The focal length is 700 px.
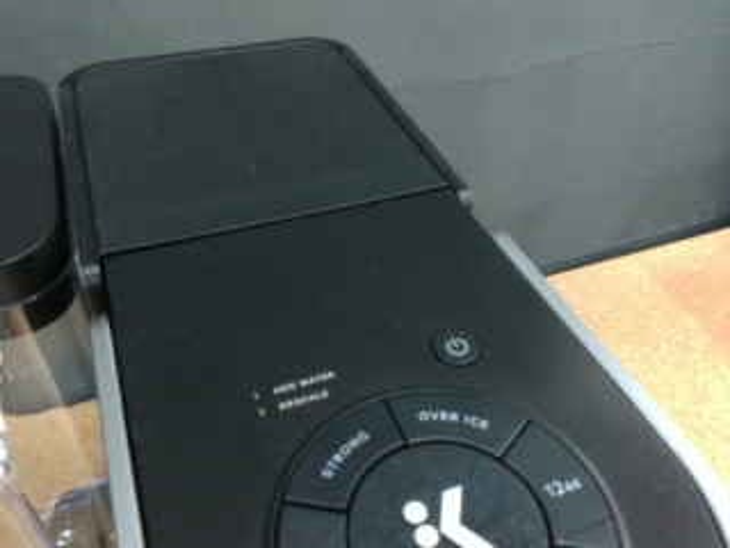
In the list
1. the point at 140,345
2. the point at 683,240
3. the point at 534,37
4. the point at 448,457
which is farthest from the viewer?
the point at 683,240

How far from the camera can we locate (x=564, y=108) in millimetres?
590

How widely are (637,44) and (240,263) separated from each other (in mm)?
508

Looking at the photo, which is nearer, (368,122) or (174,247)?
(174,247)

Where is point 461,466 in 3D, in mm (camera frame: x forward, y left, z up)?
(147, -18, -40)

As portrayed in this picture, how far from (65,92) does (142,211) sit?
0.085 meters

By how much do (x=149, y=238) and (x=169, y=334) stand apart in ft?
0.131

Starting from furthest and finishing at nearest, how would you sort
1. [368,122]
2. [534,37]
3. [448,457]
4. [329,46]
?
[534,37], [329,46], [368,122], [448,457]

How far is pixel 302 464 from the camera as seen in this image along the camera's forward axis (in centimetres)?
14.6

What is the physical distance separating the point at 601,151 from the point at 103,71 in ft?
1.562

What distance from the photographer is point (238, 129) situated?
0.249 meters

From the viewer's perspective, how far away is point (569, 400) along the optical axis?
0.531 feet

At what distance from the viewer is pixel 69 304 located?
215 millimetres

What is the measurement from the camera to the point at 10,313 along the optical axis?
0.201 meters

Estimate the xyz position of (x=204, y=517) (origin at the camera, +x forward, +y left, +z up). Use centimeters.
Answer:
(13.7, 3.4, -4.8)

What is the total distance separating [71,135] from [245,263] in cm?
9.4

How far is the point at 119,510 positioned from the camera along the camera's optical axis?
0.138 meters

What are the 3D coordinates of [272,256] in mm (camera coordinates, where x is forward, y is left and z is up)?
(197, 29, 5)

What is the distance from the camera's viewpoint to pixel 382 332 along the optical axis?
0.578 feet

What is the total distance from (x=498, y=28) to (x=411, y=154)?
32.3 cm

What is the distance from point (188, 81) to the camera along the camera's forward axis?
0.898 ft

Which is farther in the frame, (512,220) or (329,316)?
(512,220)

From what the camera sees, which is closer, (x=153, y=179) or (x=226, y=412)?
(x=226, y=412)
